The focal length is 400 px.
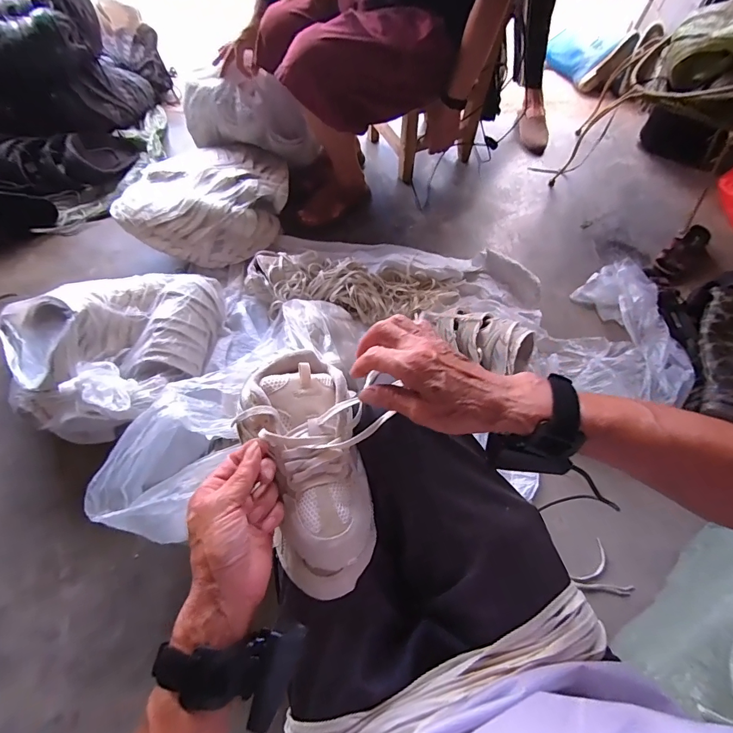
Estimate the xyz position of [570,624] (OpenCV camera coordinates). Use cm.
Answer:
(18.9, 24.0, 37.1)

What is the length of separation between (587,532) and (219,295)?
104.5 centimetres

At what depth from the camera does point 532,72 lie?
1.389 metres

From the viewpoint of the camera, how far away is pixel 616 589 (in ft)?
2.725

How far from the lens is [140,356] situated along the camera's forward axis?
2.884 feet

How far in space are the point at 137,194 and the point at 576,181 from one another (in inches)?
55.15

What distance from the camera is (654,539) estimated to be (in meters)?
0.870

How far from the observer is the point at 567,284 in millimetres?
1164

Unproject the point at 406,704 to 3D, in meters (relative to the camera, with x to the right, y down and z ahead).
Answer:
(0.034, 0.285, 0.337)

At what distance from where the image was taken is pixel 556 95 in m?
1.659

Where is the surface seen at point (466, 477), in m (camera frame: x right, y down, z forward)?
(0.101, 0.112, 0.404)

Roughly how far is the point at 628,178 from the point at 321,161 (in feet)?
3.560

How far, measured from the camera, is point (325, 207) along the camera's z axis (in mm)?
1202

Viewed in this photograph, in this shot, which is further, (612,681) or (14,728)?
(14,728)

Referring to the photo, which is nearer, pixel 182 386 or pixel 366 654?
pixel 366 654

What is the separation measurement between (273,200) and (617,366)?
3.439 ft

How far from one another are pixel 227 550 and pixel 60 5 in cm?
167.3

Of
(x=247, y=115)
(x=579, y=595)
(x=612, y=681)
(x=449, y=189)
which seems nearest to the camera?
(x=612, y=681)

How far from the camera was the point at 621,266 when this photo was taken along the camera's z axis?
1.129m

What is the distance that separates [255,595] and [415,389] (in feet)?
0.674

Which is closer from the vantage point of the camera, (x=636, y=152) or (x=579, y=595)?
(x=579, y=595)

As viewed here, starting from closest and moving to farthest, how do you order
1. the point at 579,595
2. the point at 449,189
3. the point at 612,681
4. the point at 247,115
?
the point at 612,681 < the point at 579,595 < the point at 247,115 < the point at 449,189

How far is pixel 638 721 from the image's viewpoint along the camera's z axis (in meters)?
0.268
